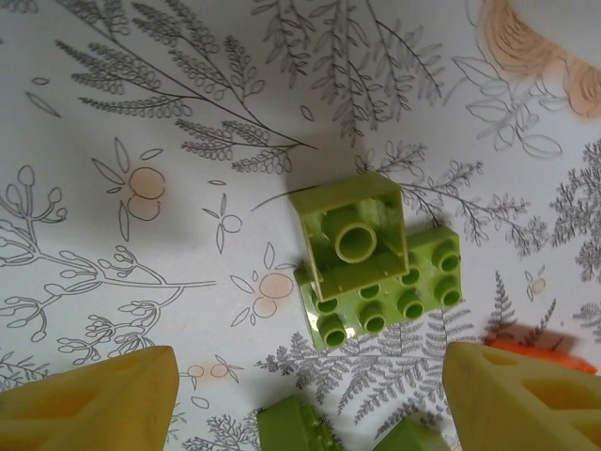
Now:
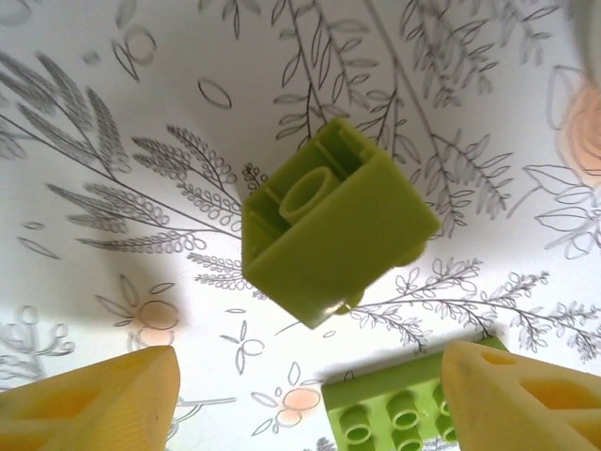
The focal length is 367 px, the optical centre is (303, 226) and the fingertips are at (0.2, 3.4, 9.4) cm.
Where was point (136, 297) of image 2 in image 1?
[128, 162]
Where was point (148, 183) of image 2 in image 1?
[144, 47]
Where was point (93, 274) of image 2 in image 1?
[91, 137]
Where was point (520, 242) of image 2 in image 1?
[456, 130]
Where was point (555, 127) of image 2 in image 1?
[473, 23]
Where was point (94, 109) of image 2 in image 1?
out of view
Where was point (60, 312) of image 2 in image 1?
[57, 174]
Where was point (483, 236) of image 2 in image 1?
[425, 121]
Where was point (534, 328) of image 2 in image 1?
[476, 219]
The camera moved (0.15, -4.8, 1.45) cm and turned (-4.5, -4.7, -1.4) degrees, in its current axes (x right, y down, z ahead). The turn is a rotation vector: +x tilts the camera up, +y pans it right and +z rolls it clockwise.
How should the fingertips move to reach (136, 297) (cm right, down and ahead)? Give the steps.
Same point in image 1: (128, 162)
Lens distortion: small
Without the rotation = (128, 162) rotated by (4.5, 4.7, 1.4) degrees = (163, 131)
Parallax in y = 131 - 297 = -166 px
Pixels from centre = 131 - 226 = -95 px
Depth = (focal length · move down - pixels from centre · move ahead) / parallax = (367 · (-4.8) - (-95) · 1.45) / (-166) = (-1761.6 - (-137.75)) / (-166) = -1623.85 / (-166) = 9.8 cm
Right of the camera = (x - centre x) · depth / focal length = (136 - 303) · 9.8 / 367 = -4.5 cm
Down from the camera = (y - centre y) · depth / focal length = (297 - 226) · 9.8 / 367 = 1.9 cm
From the fingertips = (right, down, depth) - fingertips = (-4.5, 1.9, 9.8) - (0.2, 3.4, 9.4) = (-4.7, -1.5, 0.4) cm
Between the fingers? maybe
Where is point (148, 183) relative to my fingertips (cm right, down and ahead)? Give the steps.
Same point in image 1: (144, 47)
Lens distortion: small
Without the rotation = (144, 47) rotated by (4.5, 4.7, 1.4) degrees = (177, 13)
Parallax in y = 13 - 183 = -170 px
Pixels from centre = 13 - 226 = -213 px
Depth = (focal length · move down - pixels from centre · move ahead) / parallax = (367 · (-4.8) - (-213) · 1.45) / (-170) = (-1761.6 - (-308.85)) / (-170) = -1452.75 / (-170) = 8.5 cm
Right of the camera = (x - centre x) · depth / focal length = (148 - 303) · 8.5 / 367 = -3.6 cm
Down from the camera = (y - centre y) · depth / focal length = (183 - 226) · 8.5 / 367 = -1.0 cm
From the fingertips = (right, down, depth) - fingertips = (-3.6, -1.0, 8.5) - (0.2, 3.4, 9.4) = (-3.8, -4.4, -0.9) cm
Between the fingers? no
